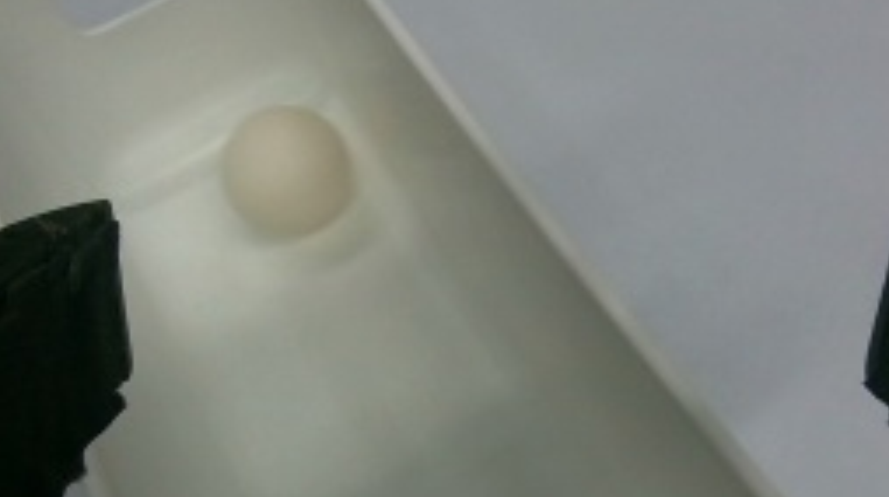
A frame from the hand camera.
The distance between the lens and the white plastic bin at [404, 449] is 0.218 metres.
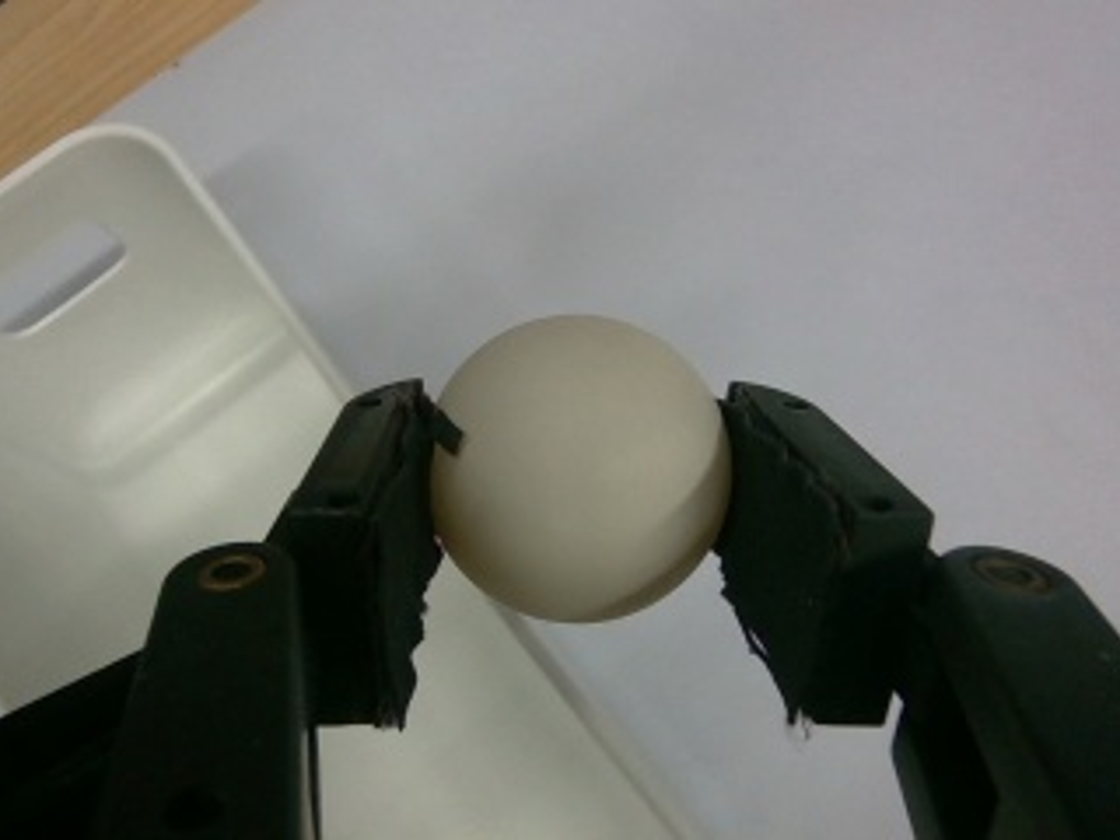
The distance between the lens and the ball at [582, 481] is 0.093 metres.
